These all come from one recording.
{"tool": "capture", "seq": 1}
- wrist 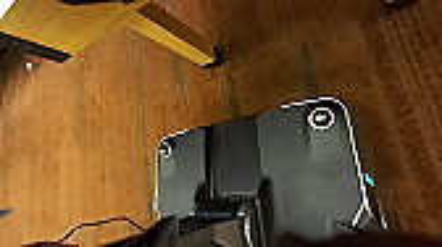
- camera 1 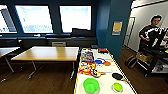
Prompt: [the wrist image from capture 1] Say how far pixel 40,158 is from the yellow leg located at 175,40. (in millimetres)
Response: 2190

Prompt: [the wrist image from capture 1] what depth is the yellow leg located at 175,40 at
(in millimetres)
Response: 845

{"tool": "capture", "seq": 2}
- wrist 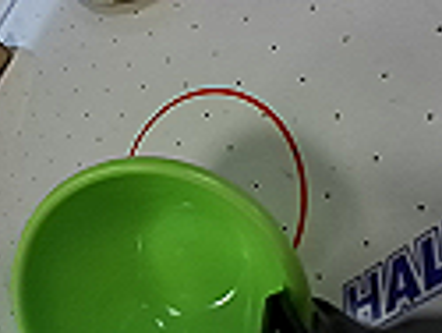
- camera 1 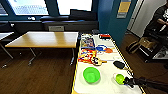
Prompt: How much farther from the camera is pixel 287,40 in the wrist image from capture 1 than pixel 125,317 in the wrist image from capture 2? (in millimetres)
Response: 780

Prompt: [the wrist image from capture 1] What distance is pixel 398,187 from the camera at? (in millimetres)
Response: 697

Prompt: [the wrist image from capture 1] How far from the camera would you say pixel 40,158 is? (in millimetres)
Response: 2257

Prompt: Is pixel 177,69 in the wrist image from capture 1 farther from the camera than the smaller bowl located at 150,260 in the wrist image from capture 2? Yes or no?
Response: yes

